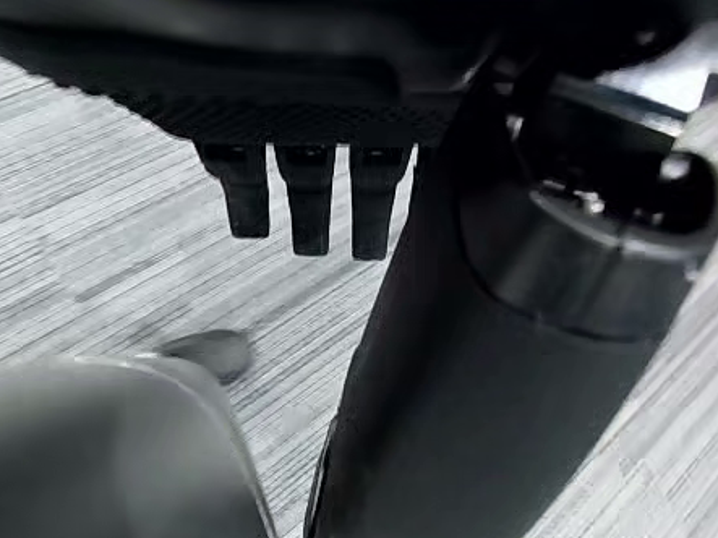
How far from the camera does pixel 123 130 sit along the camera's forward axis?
1.839 feet

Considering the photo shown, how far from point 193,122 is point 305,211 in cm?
8.8

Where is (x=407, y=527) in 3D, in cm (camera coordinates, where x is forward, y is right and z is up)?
(7.3, 0.7, -3.7)

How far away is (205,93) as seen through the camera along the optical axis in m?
0.061

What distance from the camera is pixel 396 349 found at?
0.063 m

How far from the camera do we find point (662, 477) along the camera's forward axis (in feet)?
2.389

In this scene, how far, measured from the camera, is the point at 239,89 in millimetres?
60

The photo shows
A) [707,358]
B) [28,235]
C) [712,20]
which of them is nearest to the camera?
[712,20]

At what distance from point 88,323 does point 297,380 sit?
23.2cm

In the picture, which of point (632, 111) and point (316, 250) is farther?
point (316, 250)

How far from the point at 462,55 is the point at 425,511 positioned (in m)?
0.059

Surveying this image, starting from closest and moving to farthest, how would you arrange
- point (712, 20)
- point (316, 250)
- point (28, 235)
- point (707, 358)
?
1. point (712, 20)
2. point (316, 250)
3. point (28, 235)
4. point (707, 358)

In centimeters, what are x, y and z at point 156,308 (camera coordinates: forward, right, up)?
(54.2, -22.3, -4.3)

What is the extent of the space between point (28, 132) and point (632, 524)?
909 millimetres

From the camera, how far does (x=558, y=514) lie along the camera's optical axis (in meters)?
0.659

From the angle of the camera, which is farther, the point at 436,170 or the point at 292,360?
the point at 292,360

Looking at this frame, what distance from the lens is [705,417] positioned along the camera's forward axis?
0.779 meters

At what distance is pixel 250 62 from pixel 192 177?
558mm

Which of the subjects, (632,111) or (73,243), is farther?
(73,243)

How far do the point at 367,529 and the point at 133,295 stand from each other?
0.524 m

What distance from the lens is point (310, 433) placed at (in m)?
0.572

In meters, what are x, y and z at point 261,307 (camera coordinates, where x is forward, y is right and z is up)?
(0.568, -0.112, -0.044)

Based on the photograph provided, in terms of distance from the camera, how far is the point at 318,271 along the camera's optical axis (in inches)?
23.53
